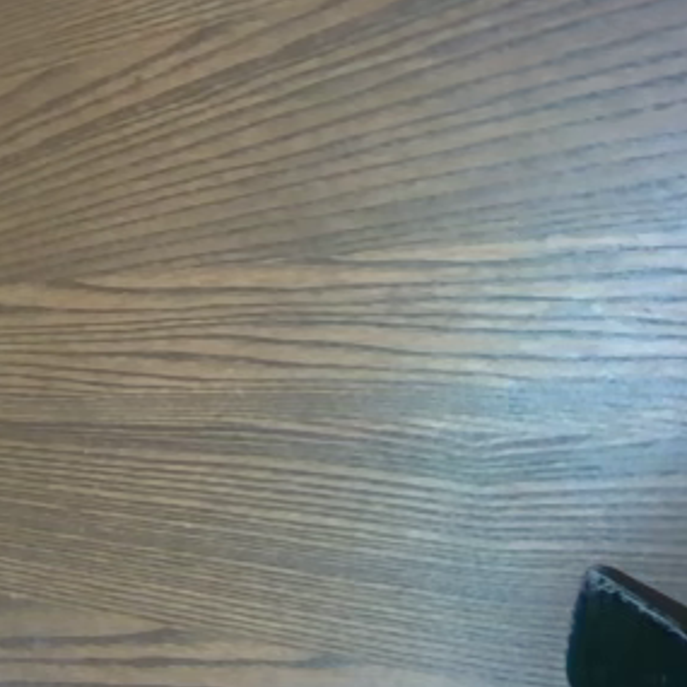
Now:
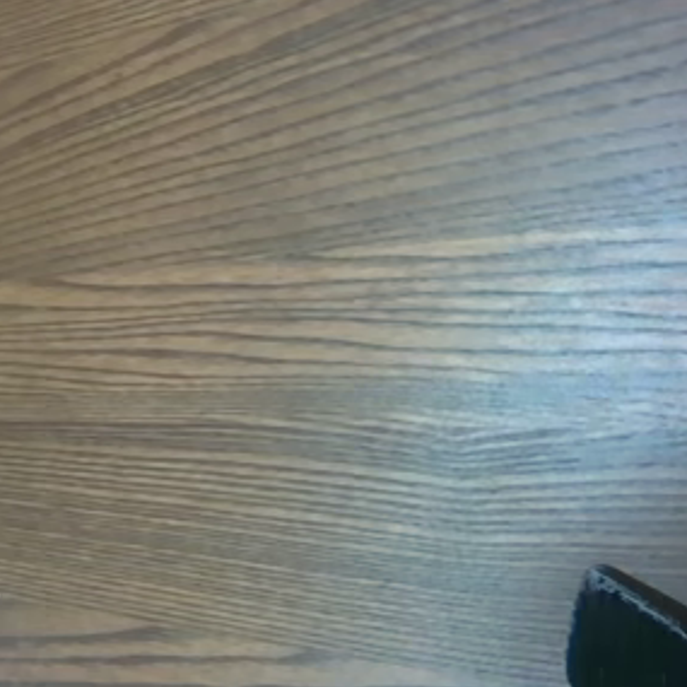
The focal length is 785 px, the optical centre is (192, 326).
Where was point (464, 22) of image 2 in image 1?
[485, 26]
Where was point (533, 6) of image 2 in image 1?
[556, 10]
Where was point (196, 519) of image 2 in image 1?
[213, 522]
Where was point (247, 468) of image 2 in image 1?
[264, 472]
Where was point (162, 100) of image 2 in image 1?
[182, 103]
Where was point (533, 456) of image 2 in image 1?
[554, 463]
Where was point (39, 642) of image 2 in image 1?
[55, 643]
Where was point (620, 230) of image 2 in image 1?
[643, 235]
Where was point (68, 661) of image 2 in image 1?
[84, 662]
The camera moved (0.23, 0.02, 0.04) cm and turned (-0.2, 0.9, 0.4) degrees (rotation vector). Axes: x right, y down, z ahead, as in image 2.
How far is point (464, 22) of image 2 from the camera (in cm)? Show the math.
Match in image 1: (485, 26)
Lens distortion: small
Corrected for the turn = (485, 26) rotated by (0.2, -0.9, -0.4) degrees = (469, 23)
Parallax in x = 469 − 464 = 5 px, too small to triangulate
Depth ≈ 31.2 cm
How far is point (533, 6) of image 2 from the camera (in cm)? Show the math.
Match in image 1: (556, 10)
Lens distortion: small
Corrected for the turn = (556, 10) rotated by (0.2, -0.9, -0.4) degrees = (539, 7)
Parallax in x = 539 − 533 = 6 px, too small to triangulate
Depth ≈ 30.0 cm
